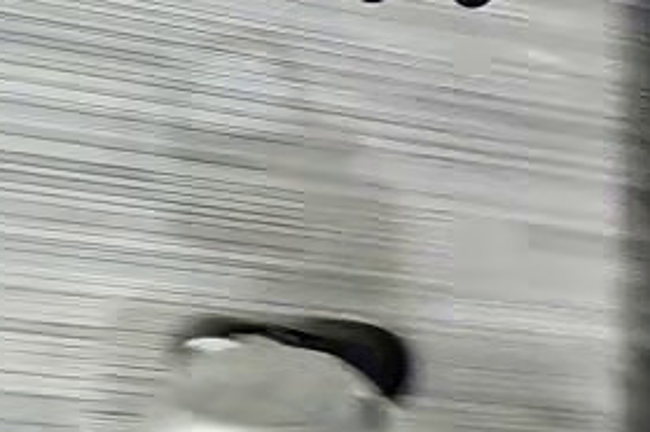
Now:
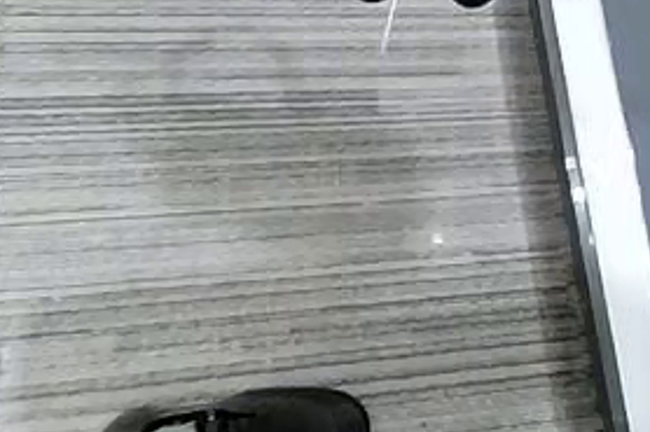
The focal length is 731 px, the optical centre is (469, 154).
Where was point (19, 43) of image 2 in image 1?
out of view
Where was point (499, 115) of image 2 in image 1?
out of view
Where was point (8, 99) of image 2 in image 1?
out of view
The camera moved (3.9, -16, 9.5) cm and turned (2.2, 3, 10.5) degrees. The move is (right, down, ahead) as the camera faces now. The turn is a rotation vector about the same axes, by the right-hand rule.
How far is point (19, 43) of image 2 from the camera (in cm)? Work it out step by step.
Same point in image 1: out of view, so can't triangulate
Depth ≈ 58.5 cm
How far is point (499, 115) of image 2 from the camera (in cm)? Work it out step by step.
Same point in image 1: out of view, so can't triangulate
Depth ≈ 64.0 cm
